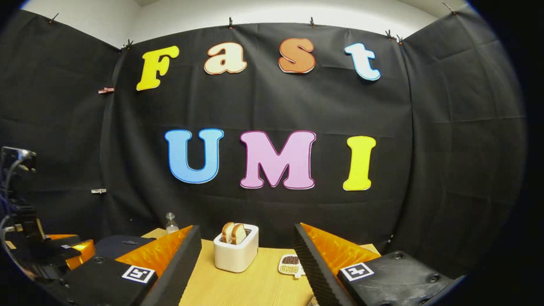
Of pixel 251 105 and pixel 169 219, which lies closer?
pixel 169 219

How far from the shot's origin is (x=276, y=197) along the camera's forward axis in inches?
35.69

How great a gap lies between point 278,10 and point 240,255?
1578 mm

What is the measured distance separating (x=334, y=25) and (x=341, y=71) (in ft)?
1.535

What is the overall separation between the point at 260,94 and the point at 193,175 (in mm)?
576

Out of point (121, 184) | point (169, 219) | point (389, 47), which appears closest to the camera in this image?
point (169, 219)

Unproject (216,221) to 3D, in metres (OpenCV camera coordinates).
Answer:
(-0.280, 0.410, 0.915)

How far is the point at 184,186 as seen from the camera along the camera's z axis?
0.918 meters

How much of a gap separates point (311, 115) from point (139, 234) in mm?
1267

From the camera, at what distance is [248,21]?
3.113 feet

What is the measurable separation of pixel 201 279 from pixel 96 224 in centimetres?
86.1

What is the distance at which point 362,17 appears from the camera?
0.963 meters

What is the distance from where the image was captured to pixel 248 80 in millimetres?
905

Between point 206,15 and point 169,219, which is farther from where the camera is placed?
point 206,15

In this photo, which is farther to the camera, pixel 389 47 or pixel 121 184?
pixel 389 47

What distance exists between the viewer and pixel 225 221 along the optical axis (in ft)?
2.998

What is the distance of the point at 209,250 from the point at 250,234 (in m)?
0.268

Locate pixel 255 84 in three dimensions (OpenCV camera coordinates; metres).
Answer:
(-0.077, -0.388, 0.903)

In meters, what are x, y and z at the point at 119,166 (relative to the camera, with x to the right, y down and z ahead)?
(-0.837, 0.098, 0.815)

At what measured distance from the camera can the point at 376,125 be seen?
35.49 inches

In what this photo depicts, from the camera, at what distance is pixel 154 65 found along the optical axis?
0.838 meters

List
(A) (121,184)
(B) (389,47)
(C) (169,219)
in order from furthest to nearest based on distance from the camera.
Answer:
(B) (389,47) → (A) (121,184) → (C) (169,219)

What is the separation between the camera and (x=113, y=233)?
30.80 inches
